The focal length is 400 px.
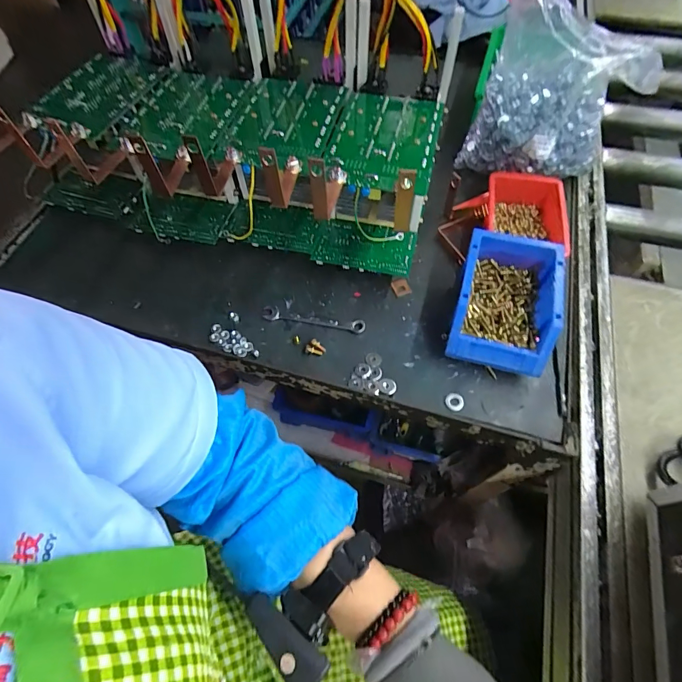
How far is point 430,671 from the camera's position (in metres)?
0.256

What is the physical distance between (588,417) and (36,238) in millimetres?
747

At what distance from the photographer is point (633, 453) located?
1.410 ft

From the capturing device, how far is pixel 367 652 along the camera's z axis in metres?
0.277

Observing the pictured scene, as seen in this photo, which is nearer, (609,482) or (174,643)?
(174,643)

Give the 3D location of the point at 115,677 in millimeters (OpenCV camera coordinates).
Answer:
(-95, 142, 170)

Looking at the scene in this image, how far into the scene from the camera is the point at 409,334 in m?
0.494

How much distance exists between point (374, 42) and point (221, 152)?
224mm

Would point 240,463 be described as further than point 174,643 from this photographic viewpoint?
Yes

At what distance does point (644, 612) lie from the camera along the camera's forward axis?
355 mm

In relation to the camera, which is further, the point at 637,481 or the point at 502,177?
the point at 502,177

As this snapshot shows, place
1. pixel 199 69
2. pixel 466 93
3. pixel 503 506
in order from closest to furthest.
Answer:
pixel 199 69, pixel 466 93, pixel 503 506

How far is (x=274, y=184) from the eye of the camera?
42.7 cm

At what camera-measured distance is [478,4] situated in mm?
1072

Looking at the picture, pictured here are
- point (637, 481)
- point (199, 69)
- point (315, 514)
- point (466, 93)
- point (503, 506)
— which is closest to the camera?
point (315, 514)

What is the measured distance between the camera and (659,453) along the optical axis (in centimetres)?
42.6

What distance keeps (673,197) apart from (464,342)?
2.435 ft

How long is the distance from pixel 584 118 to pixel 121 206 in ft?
2.073

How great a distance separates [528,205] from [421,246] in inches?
6.74

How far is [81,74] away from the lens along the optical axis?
542 millimetres

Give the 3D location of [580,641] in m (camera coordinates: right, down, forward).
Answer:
(0.210, 0.264, 0.352)

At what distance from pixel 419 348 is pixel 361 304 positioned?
0.313 ft

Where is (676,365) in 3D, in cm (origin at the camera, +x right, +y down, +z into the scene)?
(39.8, 3.0, 47.6)
